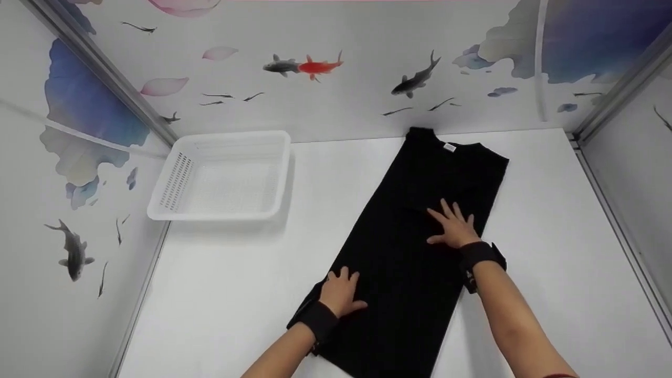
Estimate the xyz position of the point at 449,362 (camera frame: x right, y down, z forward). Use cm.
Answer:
(23.0, 33.8, 54.1)

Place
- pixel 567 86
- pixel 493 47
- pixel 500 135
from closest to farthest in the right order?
pixel 493 47
pixel 567 86
pixel 500 135

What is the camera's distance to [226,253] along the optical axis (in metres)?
0.722

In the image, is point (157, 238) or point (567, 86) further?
point (157, 238)

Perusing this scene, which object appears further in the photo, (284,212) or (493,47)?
(284,212)

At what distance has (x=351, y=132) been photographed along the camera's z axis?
0.822 metres

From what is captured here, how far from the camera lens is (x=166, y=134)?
0.840 metres

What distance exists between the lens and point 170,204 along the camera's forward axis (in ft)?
2.476

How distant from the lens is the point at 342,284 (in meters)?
0.568

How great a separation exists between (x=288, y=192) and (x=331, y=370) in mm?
443

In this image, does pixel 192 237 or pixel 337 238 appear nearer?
pixel 337 238

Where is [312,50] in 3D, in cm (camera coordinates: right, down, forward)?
(-4.2, -31.3, 63.4)

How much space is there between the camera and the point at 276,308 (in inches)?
24.85

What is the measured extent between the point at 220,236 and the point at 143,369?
0.318 metres

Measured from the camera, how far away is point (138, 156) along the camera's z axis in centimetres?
76.5

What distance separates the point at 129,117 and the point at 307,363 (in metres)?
0.755

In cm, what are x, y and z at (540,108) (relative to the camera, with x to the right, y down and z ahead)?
(54.9, -20.9, 72.9)

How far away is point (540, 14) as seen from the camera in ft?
1.766

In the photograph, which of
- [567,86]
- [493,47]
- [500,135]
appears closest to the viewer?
[493,47]

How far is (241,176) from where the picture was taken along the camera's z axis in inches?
31.81

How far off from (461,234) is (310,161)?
0.461 meters

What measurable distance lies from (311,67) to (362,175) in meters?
0.308

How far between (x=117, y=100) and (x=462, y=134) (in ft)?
3.065
